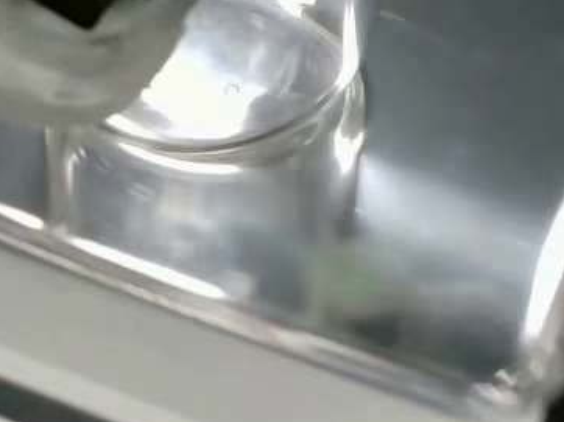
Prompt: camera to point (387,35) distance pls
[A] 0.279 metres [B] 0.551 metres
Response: [A]

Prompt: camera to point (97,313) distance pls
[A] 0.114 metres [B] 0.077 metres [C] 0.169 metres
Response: [C]

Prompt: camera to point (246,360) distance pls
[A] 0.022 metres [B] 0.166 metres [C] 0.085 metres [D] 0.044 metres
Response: [B]

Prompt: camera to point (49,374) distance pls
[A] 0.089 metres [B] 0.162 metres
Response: [B]

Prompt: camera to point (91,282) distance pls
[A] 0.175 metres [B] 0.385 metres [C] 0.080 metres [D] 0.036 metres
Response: [A]

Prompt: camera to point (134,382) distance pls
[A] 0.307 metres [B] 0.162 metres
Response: [B]

